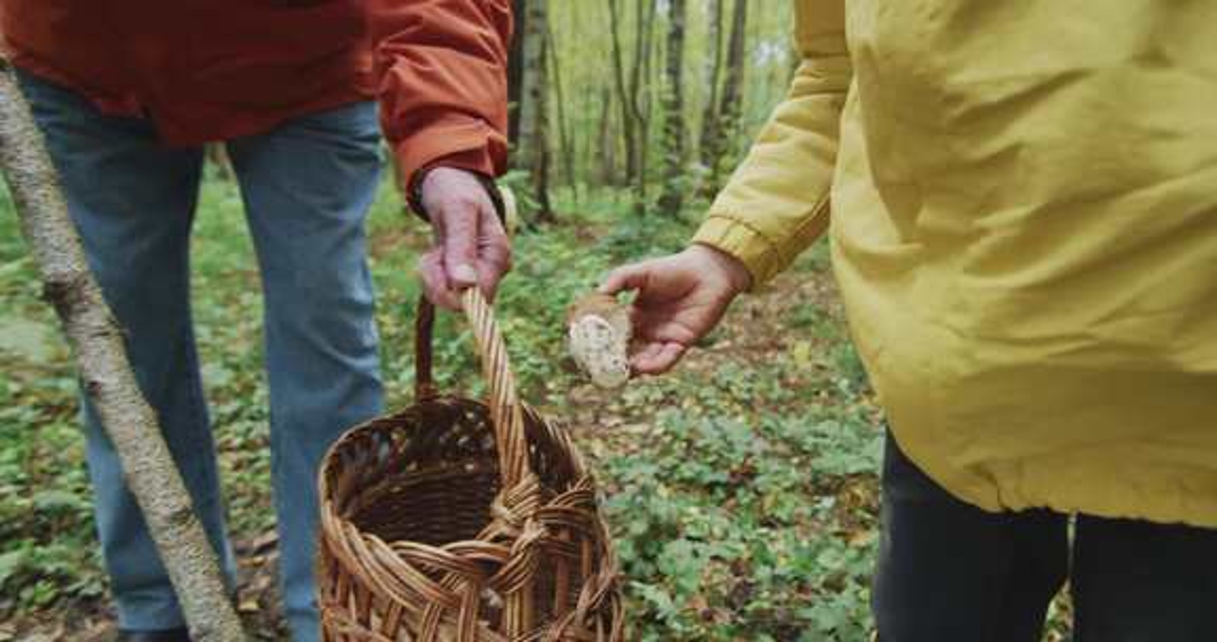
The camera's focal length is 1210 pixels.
Is it the case that the surface at 356,402 is closer to the camera than the basket handle at 489,370? (Y/N)
=> N.
What is the distance between the basket handle at 489,370 and the surface at 356,402, measured point to point? Say it as you would aloud.
=> Two feet.
Please report the distance between the lens and the surface at 132,17. Say it as you would aloud.
=> Five feet.
please estimate depth for the surface at 189,450
Say it as you would aloud.
=> Six feet.
Distance, the surface at 822,26 to the surface at 132,17? Say it as you would aloud.
=> Three feet.
